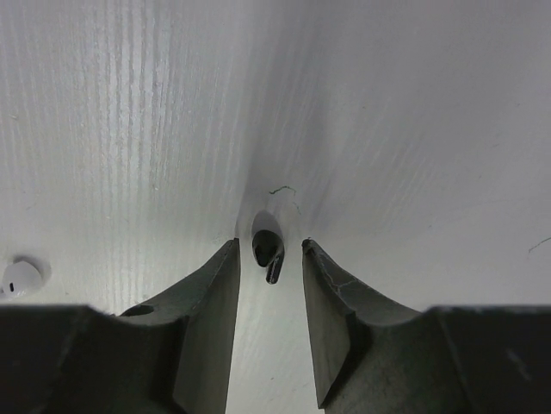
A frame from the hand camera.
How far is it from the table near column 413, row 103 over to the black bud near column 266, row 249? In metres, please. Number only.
0.08
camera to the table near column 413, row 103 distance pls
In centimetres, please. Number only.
13
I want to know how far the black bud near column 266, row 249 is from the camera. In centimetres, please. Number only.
15
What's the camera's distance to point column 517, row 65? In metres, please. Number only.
0.12
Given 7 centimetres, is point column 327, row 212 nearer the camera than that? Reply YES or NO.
NO.
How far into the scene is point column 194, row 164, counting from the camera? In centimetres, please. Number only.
13
